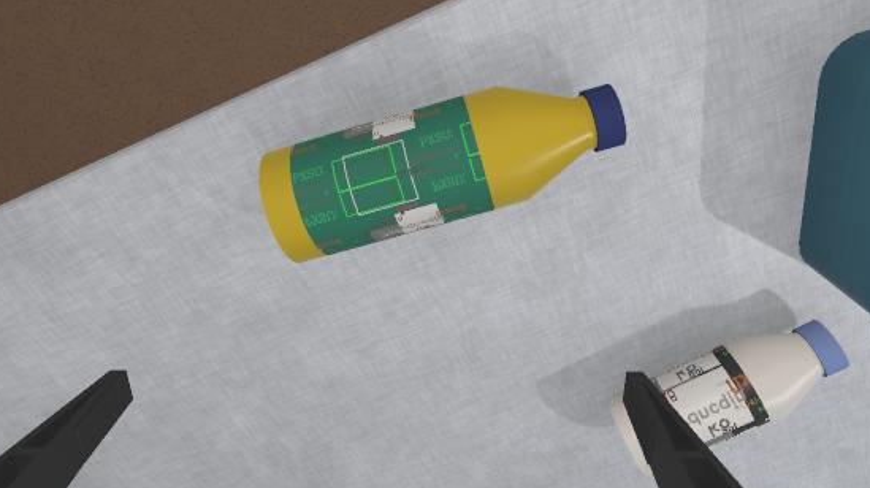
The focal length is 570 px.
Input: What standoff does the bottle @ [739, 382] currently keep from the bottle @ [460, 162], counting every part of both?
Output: About 155mm
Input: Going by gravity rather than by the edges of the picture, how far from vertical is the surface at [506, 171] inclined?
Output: About 85°
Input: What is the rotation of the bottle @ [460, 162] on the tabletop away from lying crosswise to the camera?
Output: About 16°
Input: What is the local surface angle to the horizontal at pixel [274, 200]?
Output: About 28°
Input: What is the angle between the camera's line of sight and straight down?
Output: About 27°
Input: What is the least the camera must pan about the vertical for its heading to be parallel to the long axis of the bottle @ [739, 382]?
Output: About 61°
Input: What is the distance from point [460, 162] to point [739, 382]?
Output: About 213mm
